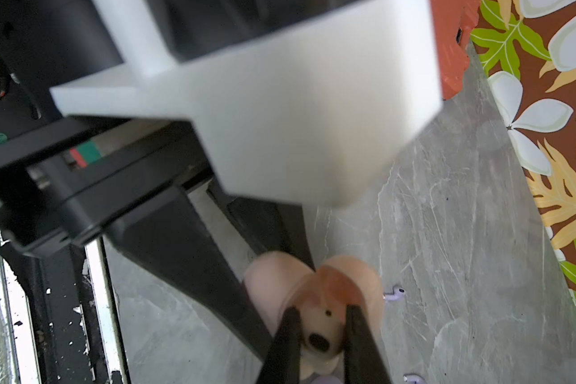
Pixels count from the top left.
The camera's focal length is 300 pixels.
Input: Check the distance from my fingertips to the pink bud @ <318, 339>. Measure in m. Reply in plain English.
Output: That's about 0.004 m.
